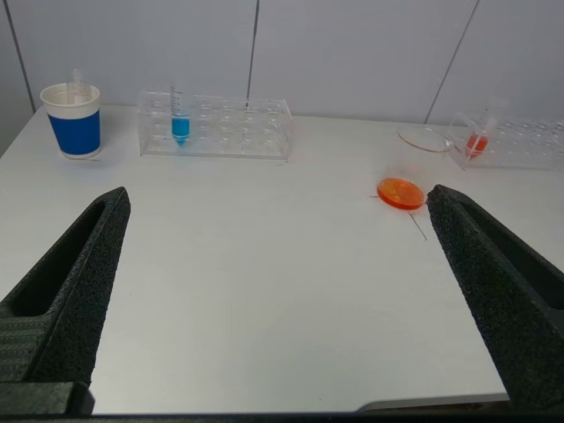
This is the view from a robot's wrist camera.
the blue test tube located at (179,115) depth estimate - 22.7 inches
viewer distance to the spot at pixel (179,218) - 19.4 inches
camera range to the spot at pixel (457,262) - 4.3 inches
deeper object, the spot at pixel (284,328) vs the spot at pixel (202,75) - The spot at pixel (202,75)
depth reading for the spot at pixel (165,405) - 12.4 inches
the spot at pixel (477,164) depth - 28.7 inches
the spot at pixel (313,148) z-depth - 27.2 inches
